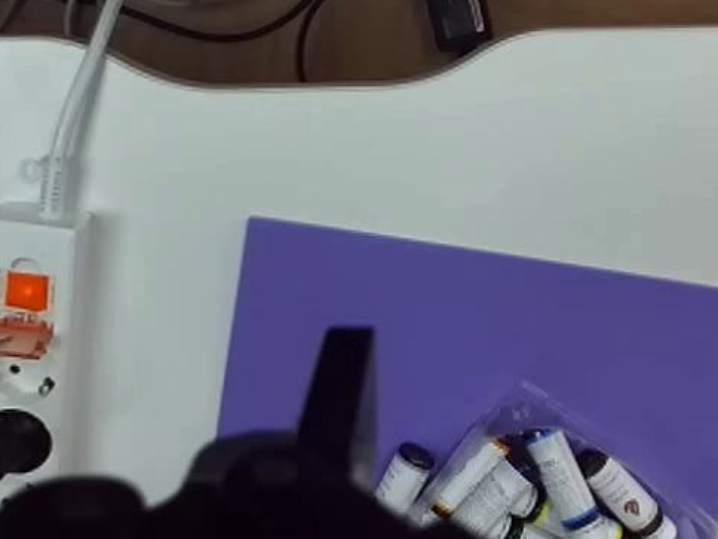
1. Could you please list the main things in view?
Power strip, cables, white table, purple mat, small bottles, clear container, dark gripper
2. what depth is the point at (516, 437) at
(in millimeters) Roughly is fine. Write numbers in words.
Six hundred sixty-three millimetres.
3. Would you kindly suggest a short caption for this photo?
A robot's view of a tabletop workspace
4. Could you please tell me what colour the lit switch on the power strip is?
The lit switch is orange-red.
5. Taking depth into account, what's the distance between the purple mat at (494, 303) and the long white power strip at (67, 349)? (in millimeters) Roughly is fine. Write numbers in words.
Two hundred forty-three millimetres.
